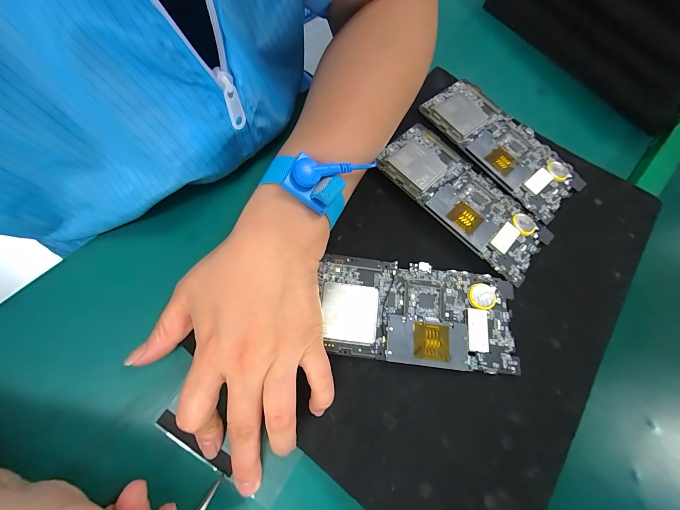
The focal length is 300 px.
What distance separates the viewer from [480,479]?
0.187 metres

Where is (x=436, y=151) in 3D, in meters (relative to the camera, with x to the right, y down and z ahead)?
(0.088, -0.094, 0.271)

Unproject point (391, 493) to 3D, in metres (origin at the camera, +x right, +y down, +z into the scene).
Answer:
(0.032, 0.148, 0.187)

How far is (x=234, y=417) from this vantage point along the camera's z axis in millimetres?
176

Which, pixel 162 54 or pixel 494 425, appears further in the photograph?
pixel 494 425

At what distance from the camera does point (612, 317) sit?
224 mm

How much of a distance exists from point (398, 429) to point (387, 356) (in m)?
0.047

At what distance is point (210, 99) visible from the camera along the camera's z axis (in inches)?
6.97

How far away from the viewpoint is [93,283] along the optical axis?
0.225m

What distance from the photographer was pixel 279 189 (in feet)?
0.598

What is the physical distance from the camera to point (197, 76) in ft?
0.518

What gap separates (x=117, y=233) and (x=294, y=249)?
0.154m

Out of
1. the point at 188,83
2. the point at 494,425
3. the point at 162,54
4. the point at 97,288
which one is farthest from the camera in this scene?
the point at 97,288

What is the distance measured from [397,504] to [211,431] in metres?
0.123

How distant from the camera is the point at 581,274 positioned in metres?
0.247

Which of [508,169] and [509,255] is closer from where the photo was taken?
[509,255]

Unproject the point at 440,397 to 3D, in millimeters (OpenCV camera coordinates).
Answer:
(68, 97, 203)

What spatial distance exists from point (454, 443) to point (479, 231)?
0.153 metres

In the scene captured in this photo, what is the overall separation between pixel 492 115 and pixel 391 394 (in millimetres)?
267

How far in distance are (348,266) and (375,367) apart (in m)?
0.075

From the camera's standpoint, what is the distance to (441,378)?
0.207 m

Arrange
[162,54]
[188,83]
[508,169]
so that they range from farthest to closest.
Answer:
[508,169] → [188,83] → [162,54]

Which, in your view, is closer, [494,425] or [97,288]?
[494,425]
